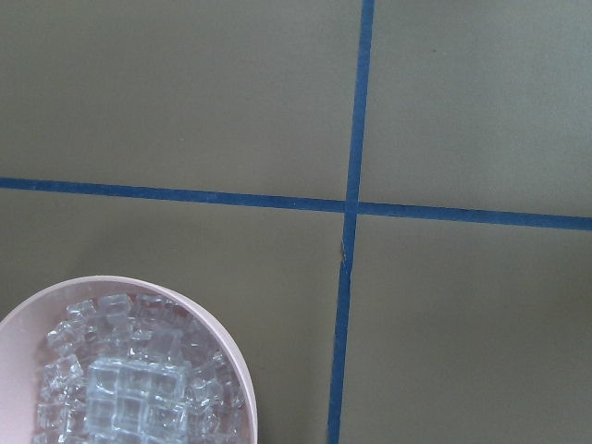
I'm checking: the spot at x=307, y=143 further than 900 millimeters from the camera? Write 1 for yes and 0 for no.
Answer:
0
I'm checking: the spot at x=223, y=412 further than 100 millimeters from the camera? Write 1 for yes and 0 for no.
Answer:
1
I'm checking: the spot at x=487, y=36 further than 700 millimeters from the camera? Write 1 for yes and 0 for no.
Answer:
0
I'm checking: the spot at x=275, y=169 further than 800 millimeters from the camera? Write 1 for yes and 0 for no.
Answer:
0
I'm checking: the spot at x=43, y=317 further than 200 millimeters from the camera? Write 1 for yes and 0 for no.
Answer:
1
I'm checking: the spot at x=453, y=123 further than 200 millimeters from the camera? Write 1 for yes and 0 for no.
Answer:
1
